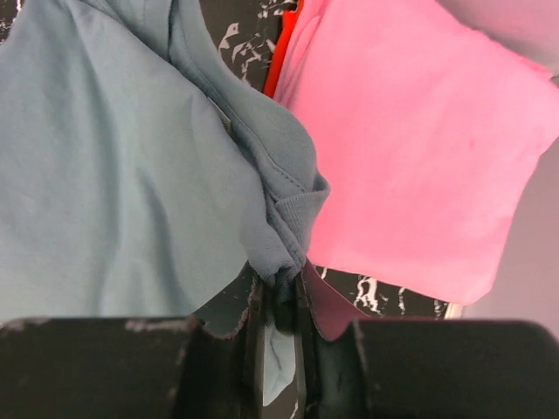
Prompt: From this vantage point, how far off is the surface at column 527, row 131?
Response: 28.6 cm

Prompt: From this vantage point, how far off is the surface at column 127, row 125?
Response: 20.1 cm

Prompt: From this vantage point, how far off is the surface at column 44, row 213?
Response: 20.8 cm

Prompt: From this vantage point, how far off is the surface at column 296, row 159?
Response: 14.7 cm

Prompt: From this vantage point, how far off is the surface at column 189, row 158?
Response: 19.2 cm

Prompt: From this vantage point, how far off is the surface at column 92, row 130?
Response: 20.5 cm

